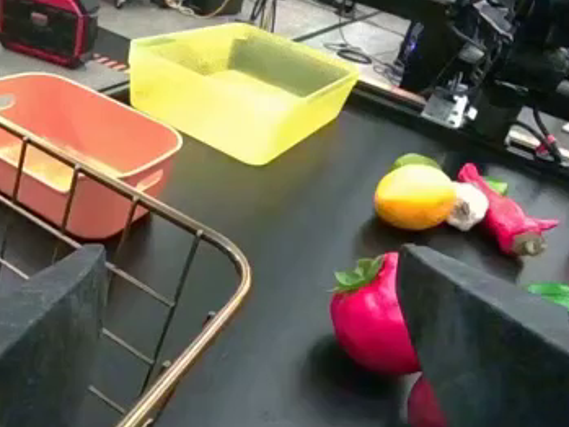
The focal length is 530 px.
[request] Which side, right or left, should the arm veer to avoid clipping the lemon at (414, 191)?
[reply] left
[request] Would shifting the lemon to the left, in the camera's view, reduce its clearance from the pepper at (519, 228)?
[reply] no
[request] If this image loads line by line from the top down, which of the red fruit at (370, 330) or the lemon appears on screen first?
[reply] the lemon
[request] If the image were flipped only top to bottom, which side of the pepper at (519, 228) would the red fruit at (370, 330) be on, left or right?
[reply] left
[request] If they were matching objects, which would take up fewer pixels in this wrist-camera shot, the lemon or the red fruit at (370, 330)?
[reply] the lemon
